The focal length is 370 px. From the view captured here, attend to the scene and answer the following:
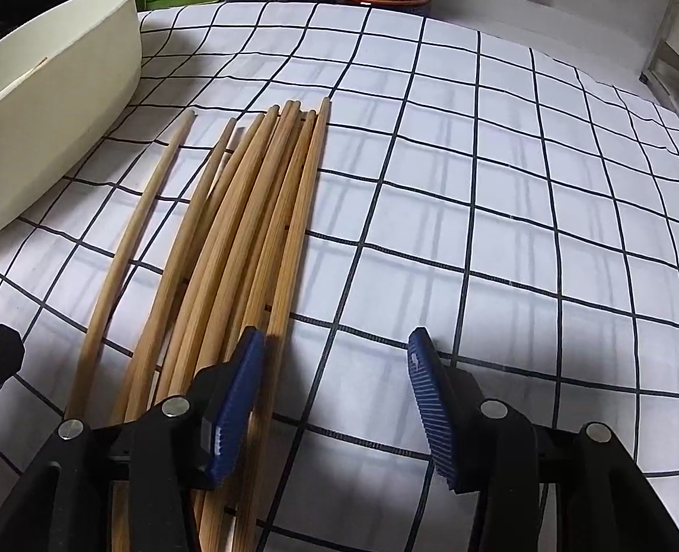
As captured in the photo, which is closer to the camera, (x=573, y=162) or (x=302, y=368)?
(x=302, y=368)

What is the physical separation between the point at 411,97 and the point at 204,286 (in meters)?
0.175

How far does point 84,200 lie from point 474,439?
22.0 centimetres

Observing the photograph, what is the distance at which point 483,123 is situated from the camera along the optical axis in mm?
205

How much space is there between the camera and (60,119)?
0.146 m

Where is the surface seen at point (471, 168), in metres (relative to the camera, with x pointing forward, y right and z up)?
(0.183, 0.072, 0.058)

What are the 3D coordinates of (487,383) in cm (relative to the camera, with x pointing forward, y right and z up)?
(12.7, 5.6, -4.1)

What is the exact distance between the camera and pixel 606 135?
202 millimetres

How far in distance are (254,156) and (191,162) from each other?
0.038 meters

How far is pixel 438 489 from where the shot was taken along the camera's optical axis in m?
0.108

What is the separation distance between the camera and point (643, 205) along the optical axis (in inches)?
6.70

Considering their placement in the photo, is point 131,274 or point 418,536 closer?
point 418,536

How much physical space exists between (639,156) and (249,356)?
28.6 centimetres

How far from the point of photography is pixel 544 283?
149mm

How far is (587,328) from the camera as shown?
0.448ft

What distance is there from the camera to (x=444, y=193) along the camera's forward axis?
174 mm

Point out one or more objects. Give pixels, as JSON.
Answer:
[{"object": "basin", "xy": [9, 147]}]
